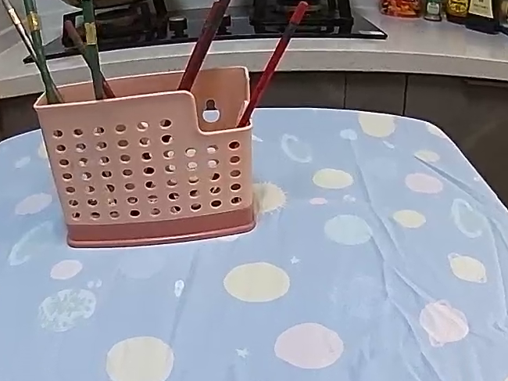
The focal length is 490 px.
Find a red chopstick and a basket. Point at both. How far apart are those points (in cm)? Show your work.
Red chopstick: pixel (297, 15), depth ≈ 37.4 cm
Basket: pixel (141, 163), depth ≈ 40.7 cm
Gap across the image ≈ 18.4 cm
Depth gap = 40.7 - 37.4 = 3.3 cm
Straight-line distance = sqrt(gap across the image^2 + depth gap^2) = sqrt(18.4^2 + 3.3^2) = 18.7 cm
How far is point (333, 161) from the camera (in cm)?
57.0
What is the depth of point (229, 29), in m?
0.952
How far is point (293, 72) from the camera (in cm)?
83.0
